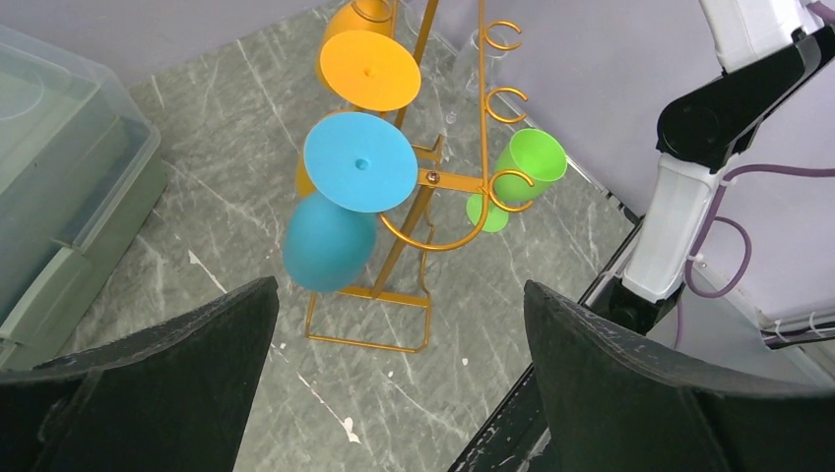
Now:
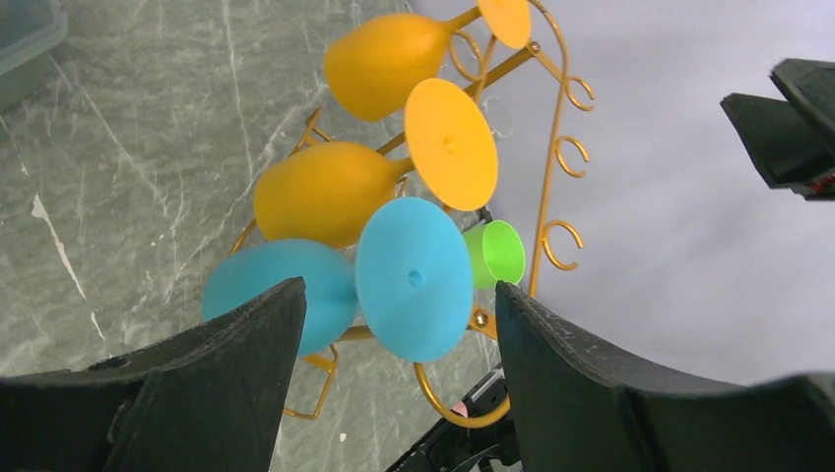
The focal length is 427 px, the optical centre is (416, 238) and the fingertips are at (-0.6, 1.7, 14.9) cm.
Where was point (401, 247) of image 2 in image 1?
[341, 149]
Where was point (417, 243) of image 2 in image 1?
[355, 142]
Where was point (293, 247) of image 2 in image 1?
[309, 205]
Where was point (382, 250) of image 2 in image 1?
[325, 156]
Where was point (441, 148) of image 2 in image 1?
[363, 78]
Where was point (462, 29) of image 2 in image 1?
out of view
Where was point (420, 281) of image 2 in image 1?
[367, 164]
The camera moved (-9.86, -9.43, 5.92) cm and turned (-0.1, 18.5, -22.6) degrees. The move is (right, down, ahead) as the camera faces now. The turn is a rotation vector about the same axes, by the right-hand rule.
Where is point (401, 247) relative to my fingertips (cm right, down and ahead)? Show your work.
Same point in image 1: (341, 149)
Lens distortion: small
With the camera's turn undone = (341, 149) rotated by (0.1, -18.5, 22.6) degrees = (236, 86)
Disparity in x = 236 - 401 = -165 px
Pixels from centre = 236 - 416 = -180 px
Depth = (focal length * move right - pixels from centre * move ahead) / disparity = (427 * (-9.86) - (-180) * 5.92) / (-165) = (-4210.22 - (-1065.6)) / (-165) = -3144.62 / (-165) = 19.1 cm
Right of the camera = (x - centre x) * depth / focal length = (401 - 416) * 19.1 / 427 = -0.7 cm
Down from the camera = (y - centre y) * depth / focal length = (247 - 238) * 19.1 / 427 = 0.4 cm
Offset = (right, down, depth) - fingertips = (-0.7, 0.4, 19.1) - (-0.6, 1.7, 14.9) = (-0.1, -1.3, 4.2) cm
Would the fingertips close on that exact spot? no
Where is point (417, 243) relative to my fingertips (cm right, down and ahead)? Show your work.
Same point in image 1: (355, 142)
Lens distortion: small
With the camera's turn undone = (355, 142) rotated by (0.1, -18.5, 22.6) degrees = (254, 87)
Disparity in x = 254 - 417 = -163 px
Pixels from centre = 254 - 416 = -162 px
Depth = (focal length * move right - pixels from centre * move ahead) / disparity = (427 * (-9.86) - (-162) * 5.92) / (-163) = (-4210.22 - (-959.04)) / (-163) = -3251.18 / (-163) = 19.9 cm
Right of the camera = (x - centre x) * depth / focal length = (417 - 416) * 19.9 / 427 = 0.0 cm
Down from the camera = (y - centre y) * depth / focal length = (243 - 238) * 19.9 / 427 = 0.2 cm
Offset = (right, down, depth) - fingertips = (0.0, 0.2, 19.9) - (-0.6, 1.7, 14.9) = (0.6, -1.5, 5.0) cm
Would the fingertips close on that exact spot? no
